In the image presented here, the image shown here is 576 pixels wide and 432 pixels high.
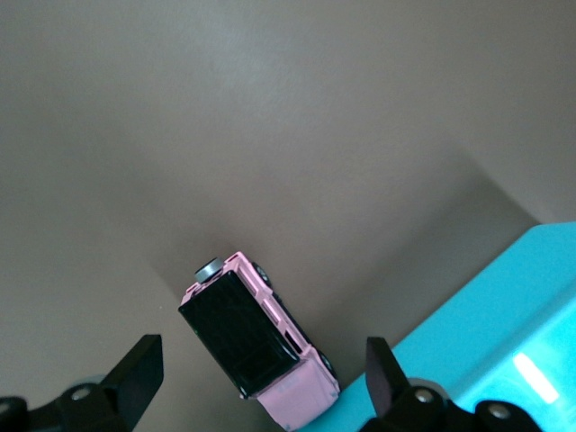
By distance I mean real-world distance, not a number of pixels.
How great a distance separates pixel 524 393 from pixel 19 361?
37.2 centimetres

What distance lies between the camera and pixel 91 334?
0.864 feet

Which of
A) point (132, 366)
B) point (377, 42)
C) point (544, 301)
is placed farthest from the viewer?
point (377, 42)

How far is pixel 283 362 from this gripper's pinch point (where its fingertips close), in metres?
0.06

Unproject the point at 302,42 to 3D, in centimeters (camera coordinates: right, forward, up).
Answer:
(1.0, 25.9, 13.1)

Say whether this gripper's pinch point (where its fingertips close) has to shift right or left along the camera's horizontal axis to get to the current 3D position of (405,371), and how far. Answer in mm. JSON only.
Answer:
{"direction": "right", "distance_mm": 84}

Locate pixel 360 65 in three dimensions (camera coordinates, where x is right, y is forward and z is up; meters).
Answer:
(0.053, 0.260, 0.114)

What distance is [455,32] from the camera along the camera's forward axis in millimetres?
259

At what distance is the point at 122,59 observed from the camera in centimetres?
26.0

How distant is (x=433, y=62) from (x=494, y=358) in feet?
0.68

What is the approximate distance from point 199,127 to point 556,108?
269 millimetres

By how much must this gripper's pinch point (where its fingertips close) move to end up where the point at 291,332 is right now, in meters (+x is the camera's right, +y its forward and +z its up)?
(0.012, 0.072, -0.018)

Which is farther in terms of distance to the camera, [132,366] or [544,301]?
[544,301]

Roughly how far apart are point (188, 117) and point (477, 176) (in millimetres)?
222

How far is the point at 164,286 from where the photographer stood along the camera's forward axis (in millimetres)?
263

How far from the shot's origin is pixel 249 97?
0.26 meters

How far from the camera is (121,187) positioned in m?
0.26

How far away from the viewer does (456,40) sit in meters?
0.26

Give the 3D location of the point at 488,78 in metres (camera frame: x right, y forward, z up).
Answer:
(0.149, 0.259, 0.104)

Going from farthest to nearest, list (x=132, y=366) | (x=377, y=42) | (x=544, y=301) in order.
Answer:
(x=377, y=42) > (x=544, y=301) > (x=132, y=366)

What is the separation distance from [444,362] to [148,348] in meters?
0.16

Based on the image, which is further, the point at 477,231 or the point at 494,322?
the point at 477,231

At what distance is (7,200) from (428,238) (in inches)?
12.60

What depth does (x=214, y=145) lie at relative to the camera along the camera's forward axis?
0.26 metres

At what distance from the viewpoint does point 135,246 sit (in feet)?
0.86

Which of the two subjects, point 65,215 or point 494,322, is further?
point 65,215

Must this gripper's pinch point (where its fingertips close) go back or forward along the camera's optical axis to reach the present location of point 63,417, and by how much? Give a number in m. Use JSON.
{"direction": "back", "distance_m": 0.067}
